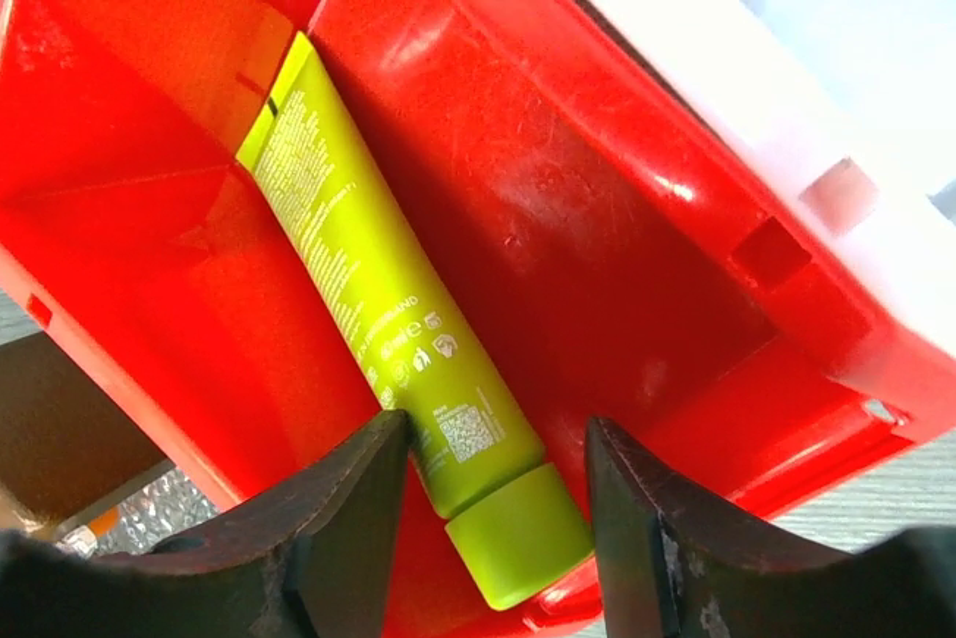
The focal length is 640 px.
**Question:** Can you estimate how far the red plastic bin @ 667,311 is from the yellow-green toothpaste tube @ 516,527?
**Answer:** It comes to 6.8 centimeters.

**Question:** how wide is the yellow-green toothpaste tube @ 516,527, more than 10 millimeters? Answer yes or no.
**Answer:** yes

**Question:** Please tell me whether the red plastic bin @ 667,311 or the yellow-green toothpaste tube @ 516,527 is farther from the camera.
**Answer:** Looks like the red plastic bin.

